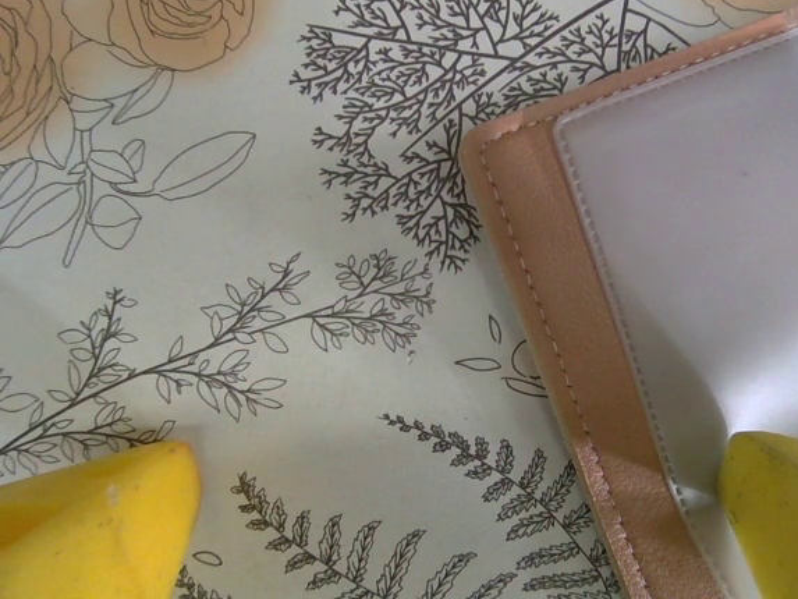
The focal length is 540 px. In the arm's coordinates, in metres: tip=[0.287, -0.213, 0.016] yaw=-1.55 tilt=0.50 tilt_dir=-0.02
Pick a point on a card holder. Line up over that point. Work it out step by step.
Card holder: at (685, 212)
Where the gripper would land: (460, 459)
Error right in the image ≈ 0.041 m
Error up in the image ≈ 0.043 m
Image right, in the arm's axes = (cos(yaw), sin(yaw)) = (cos(-1.55), sin(-1.55)) = (0.021, -1.000)
Image up, in the arm's axes = (-sin(yaw), cos(yaw)) = (1.000, 0.021)
Move = error right × image right + error up × image up = 0.041 × (0.021, -1.000) + 0.043 × (1.000, 0.021) = (0.044, -0.040) m
Target = tip + move = (0.287, -0.213) + (0.044, -0.040) = (0.331, -0.253) m
Distance to move = √(0.044² + (-0.040)²) = 0.059 m
Lined up before the move (within 0.02 m)? 0.059 ≥ 0.02, so no
